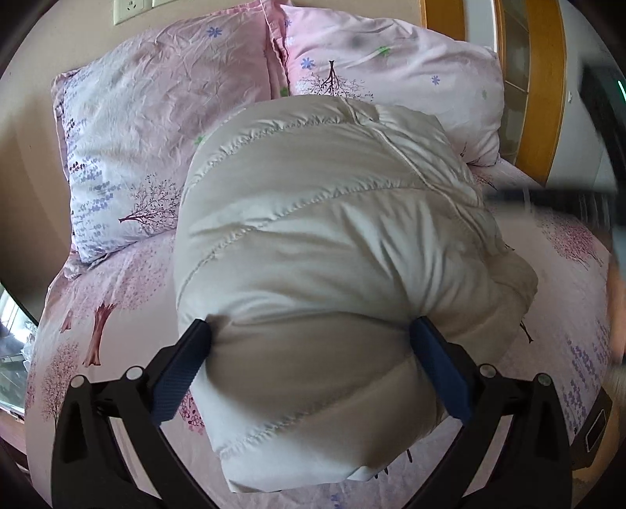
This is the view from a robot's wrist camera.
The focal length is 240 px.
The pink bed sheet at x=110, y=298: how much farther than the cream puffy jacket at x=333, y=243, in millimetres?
139

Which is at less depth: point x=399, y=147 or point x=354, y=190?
point x=354, y=190

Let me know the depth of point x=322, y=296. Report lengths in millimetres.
105

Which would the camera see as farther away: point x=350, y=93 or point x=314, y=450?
point x=350, y=93

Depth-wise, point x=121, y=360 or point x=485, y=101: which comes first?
point x=121, y=360

